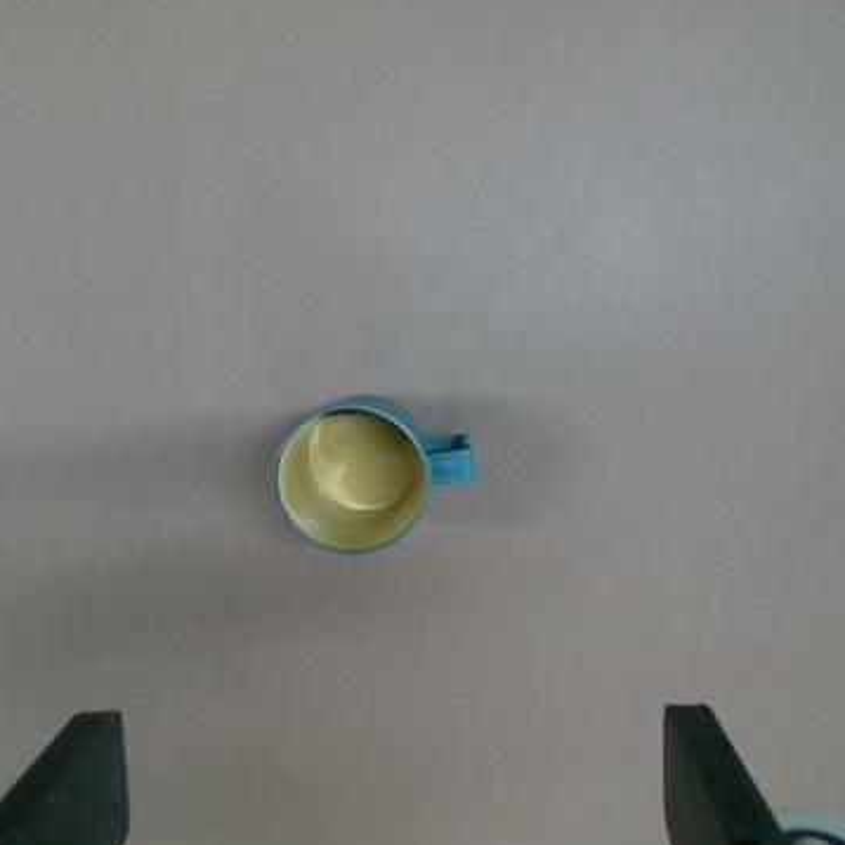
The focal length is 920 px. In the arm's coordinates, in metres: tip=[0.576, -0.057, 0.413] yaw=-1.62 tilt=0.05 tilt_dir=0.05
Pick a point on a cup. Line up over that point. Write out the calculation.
Cup: pixel (359, 470)
Spot straight below the gripper: (435, 459)
Gap right in the image ≈ -0.048 m
Gap up in the image ≈ -0.015 m
Image right, in the arm's axes = (cos(yaw), sin(yaw)) = (cos(-1.62), sin(-1.62)) = (-0.049, -0.999)
Image up, in the arm's axes = (-sin(yaw), cos(yaw)) = (0.999, -0.049)
Move = gap right × image right + gap up × image up = -0.048 × (-0.049, -0.999) + (-0.015) × (0.999, -0.049) = (-0.013, 0.049) m
New position = tip + move = (0.576, -0.057) + (-0.013, 0.049) = (0.563, -0.008) m
Length of the move = √((-0.013)² + 0.049²) = 0.051 m
Already lined up (within 0.02 m)? 0.051 ≥ 0.02, so no
